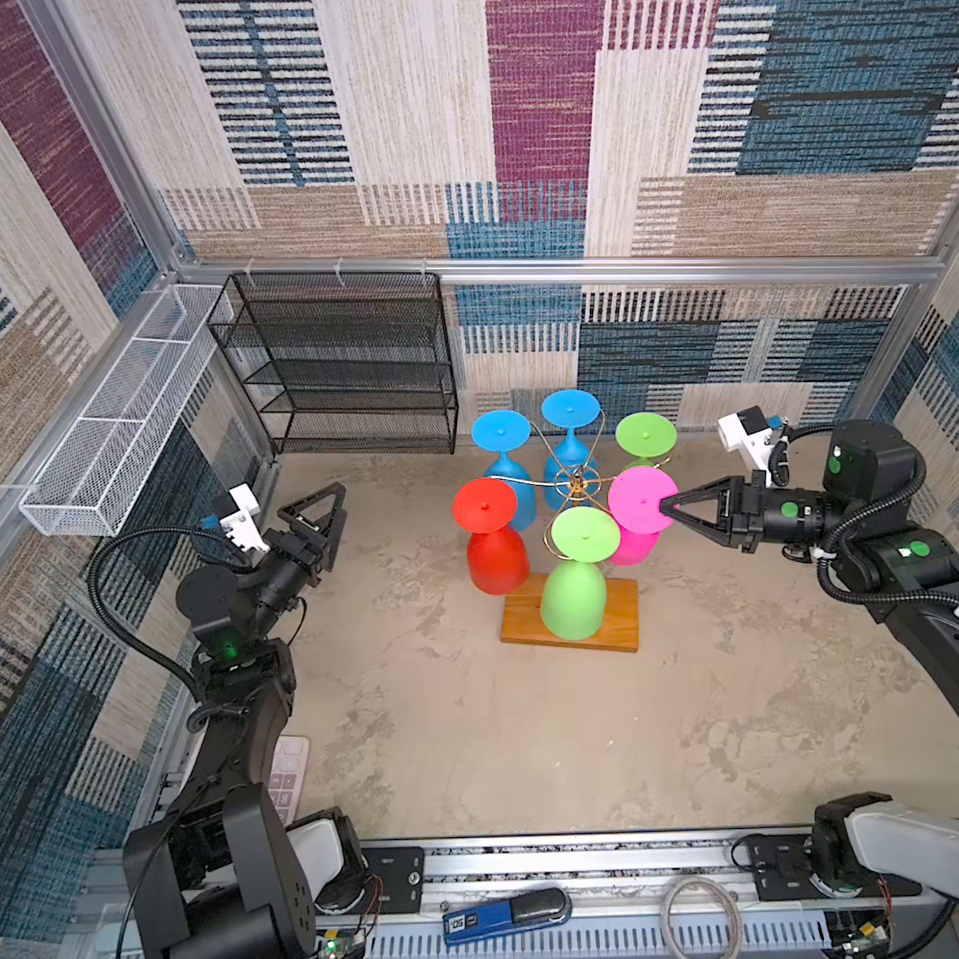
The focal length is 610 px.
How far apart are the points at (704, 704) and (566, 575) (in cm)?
35.2
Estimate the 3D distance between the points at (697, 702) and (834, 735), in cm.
19.3
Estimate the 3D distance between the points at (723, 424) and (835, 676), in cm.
50.8
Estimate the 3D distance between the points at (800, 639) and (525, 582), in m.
0.459
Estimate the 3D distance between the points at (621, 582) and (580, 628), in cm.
24.4
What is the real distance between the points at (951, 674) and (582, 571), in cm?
35.7
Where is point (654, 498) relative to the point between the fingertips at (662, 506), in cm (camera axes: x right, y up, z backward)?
-0.8, 0.9, -0.3
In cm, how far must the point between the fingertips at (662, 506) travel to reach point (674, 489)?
2.2
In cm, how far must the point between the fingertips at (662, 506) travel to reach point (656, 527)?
2.6
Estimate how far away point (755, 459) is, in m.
0.617
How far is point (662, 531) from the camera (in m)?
0.639
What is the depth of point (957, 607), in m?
0.478
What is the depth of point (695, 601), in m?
0.998
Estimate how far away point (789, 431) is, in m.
0.636
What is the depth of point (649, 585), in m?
1.013
